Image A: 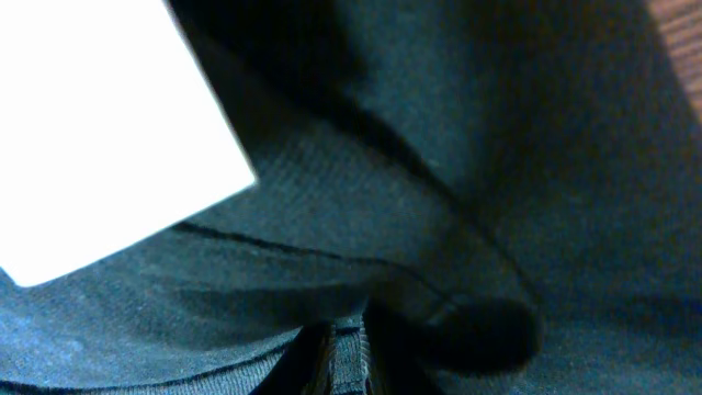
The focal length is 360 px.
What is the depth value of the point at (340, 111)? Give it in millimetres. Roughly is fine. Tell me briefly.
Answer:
The depth is 72 millimeters.
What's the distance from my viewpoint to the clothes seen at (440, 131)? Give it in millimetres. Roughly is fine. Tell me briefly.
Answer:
72 millimeters.
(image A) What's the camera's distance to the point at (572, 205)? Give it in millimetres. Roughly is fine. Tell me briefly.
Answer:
Its depth is about 74 millimeters.
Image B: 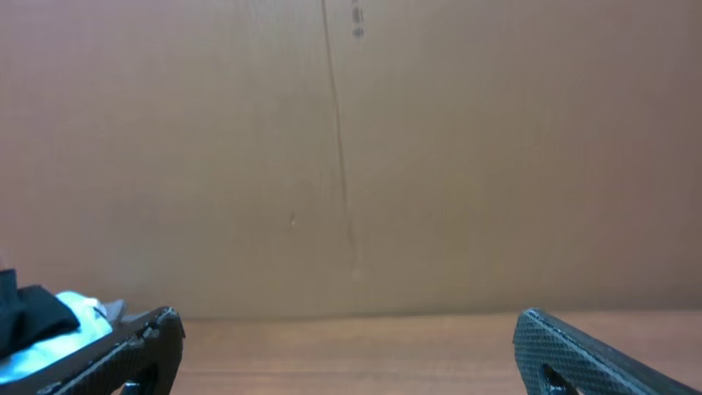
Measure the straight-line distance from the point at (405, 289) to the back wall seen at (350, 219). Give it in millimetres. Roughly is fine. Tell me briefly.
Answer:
They're about 165 millimeters apart.
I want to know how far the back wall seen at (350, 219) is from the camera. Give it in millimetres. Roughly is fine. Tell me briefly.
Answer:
Maybe 629 millimeters.
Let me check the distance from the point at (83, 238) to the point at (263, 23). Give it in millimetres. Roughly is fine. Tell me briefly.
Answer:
It's about 585 millimeters.
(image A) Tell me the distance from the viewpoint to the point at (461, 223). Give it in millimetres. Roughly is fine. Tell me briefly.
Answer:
About 80 millimeters.
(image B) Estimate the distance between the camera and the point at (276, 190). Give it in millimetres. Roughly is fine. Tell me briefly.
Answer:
The depth is 633 millimeters.
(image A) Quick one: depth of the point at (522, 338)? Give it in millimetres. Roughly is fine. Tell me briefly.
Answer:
The point at (522, 338) sits about 92 millimeters away.
